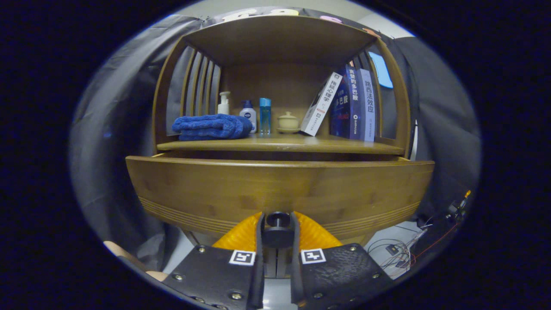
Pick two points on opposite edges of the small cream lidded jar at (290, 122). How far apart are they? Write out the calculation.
Physical size ≈ 7.0 cm
Edge pixels: (277, 122), (299, 122)
Size in pixels = 299 - 277 = 22 px
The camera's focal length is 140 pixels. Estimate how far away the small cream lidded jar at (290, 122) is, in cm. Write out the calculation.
Depth = focal length * physical size / size in pixels = 140 * 7.0 / 22 = 44.5 cm
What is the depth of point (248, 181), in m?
0.148
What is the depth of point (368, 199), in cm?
15.1
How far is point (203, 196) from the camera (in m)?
0.155
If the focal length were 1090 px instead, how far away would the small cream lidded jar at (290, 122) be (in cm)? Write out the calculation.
Depth = focal length * physical size / size in pixels = 1090 * 7.0 / 22 = 346.8 cm
